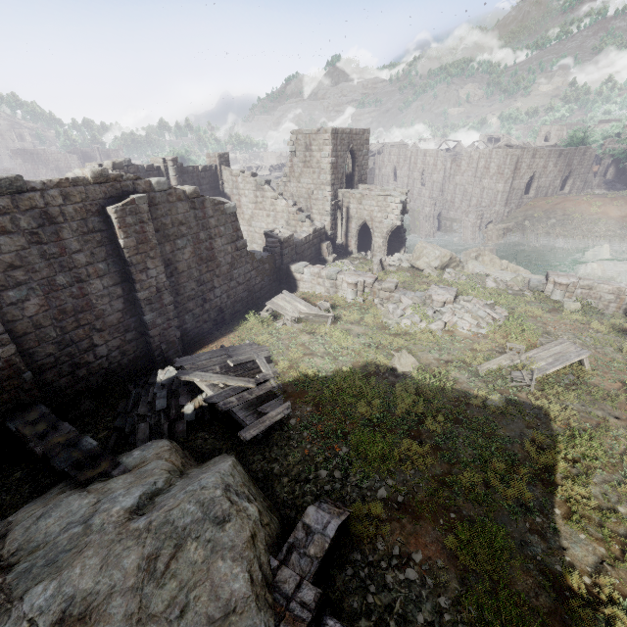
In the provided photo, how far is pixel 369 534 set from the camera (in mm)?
6691

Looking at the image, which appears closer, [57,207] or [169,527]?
[169,527]

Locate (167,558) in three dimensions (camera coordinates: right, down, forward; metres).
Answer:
(-2.42, 4.05, 5.17)

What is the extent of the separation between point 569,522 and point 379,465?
160 inches

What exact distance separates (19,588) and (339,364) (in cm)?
978

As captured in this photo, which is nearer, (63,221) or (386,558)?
(386,558)

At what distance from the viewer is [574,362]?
11.6 m

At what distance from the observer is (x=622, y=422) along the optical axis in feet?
29.5

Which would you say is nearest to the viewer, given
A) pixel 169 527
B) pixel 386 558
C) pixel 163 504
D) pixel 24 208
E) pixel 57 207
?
pixel 169 527

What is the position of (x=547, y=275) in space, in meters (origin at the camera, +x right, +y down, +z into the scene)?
(13.25, -2.14, 17.78)

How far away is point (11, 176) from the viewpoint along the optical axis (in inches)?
321

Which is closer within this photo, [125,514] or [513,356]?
[125,514]

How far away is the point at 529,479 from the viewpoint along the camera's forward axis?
7.65m

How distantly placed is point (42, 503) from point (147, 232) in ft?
27.6

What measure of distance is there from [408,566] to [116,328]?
1153 cm

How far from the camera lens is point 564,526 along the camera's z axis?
670 cm

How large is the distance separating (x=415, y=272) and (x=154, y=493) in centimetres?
1961

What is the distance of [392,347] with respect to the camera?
13.3 metres

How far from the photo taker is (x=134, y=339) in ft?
40.5

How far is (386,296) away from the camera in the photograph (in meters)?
17.2

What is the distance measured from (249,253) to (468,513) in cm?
1446

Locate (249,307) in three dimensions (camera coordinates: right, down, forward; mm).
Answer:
(-3704, -368, 18094)

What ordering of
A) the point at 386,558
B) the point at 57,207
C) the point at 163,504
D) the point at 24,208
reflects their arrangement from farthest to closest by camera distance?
the point at 57,207, the point at 24,208, the point at 386,558, the point at 163,504
